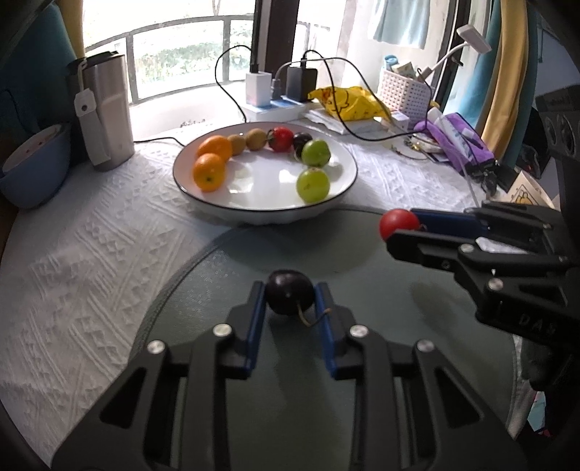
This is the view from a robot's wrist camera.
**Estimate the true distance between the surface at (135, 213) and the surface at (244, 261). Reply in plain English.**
The Euclidean distance from the surface at (135, 213) to the surface at (244, 261) measures 122 mm.

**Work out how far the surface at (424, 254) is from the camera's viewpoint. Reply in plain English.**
The distance from the camera to the surface at (424, 254) is 96 mm.

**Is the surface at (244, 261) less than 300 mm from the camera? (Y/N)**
Y

